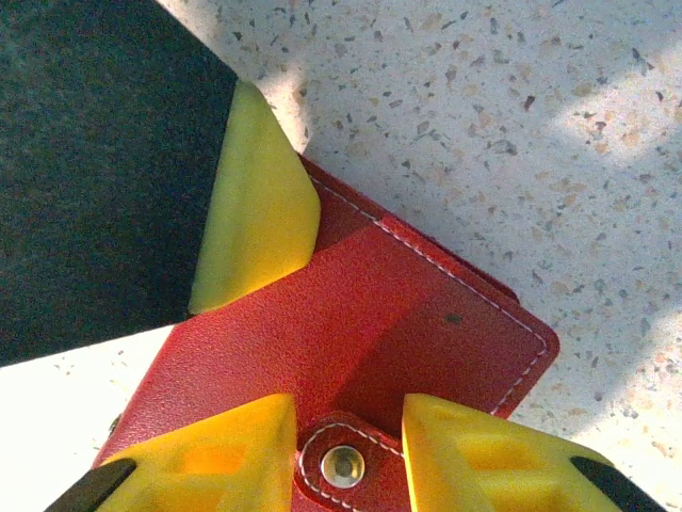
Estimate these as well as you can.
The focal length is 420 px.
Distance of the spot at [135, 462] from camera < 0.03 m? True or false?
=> False.
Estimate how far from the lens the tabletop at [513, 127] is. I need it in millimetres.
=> 102 mm.
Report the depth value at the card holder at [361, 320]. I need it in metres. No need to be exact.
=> 0.10 m.
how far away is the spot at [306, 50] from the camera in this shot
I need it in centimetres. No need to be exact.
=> 11 cm.
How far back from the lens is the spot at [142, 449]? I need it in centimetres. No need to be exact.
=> 7 cm.
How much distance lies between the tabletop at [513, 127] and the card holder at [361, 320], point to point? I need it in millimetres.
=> 60 mm.
